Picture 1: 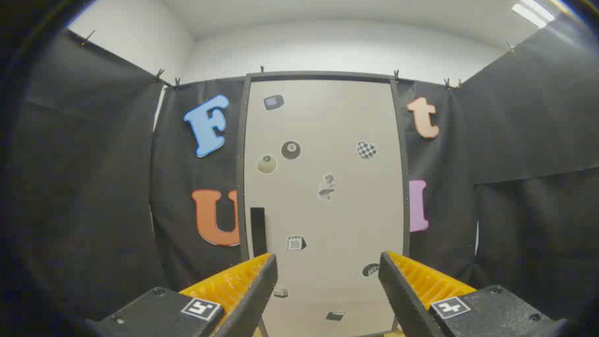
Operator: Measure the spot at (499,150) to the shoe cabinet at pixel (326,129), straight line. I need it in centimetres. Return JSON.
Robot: {"estimate_cm": 100.1}
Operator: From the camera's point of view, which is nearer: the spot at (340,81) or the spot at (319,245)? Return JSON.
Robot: {"estimate": "spot at (319,245)"}
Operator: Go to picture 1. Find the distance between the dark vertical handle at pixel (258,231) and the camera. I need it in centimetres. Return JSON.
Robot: {"estimate_cm": 43.1}
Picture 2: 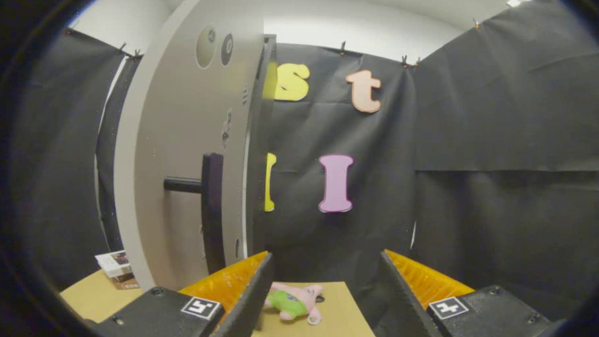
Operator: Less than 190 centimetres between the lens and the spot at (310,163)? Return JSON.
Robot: {"estimate": true}
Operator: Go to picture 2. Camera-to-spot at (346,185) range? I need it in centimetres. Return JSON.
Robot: {"estimate_cm": 102.9}
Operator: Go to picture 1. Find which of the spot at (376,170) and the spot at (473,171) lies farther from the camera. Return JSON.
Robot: {"estimate": "spot at (473,171)"}
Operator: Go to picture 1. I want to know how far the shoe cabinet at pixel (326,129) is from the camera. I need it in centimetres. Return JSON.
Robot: {"estimate_cm": 47.8}
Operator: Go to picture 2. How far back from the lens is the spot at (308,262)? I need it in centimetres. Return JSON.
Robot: {"estimate_cm": 102.1}
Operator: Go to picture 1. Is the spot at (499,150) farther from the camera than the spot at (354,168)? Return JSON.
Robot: {"estimate": true}
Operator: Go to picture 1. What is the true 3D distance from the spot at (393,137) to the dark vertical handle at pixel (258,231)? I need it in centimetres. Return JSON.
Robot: {"estimate_cm": 39.6}
